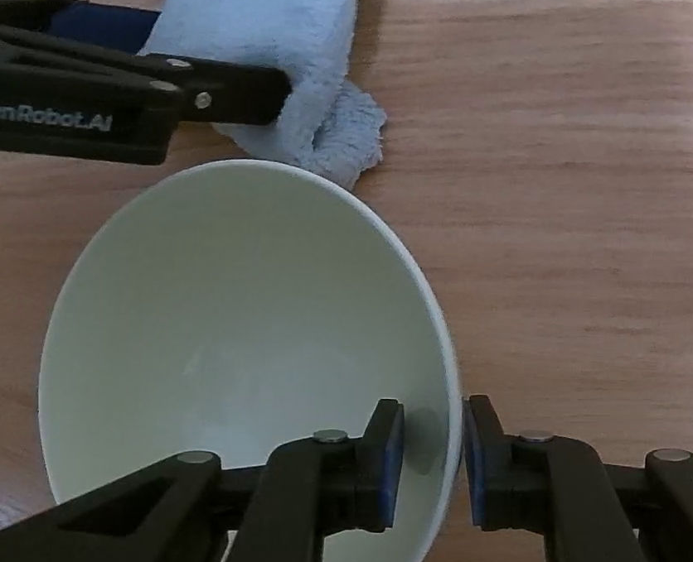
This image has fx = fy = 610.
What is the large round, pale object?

It is a pale cream bowl.

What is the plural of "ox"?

Oxen

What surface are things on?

A wood-grain tabletop

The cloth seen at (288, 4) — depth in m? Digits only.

0.230

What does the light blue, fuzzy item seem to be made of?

It seems to be made of soft terry or microfiber fabric.

